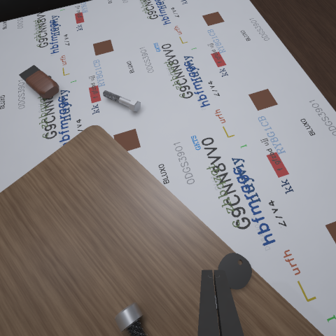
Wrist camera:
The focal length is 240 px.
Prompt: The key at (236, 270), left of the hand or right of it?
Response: From what I can see, right.

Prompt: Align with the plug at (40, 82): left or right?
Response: Going by the photo, left.

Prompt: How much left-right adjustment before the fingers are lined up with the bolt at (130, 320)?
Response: 5.7 cm to the left.

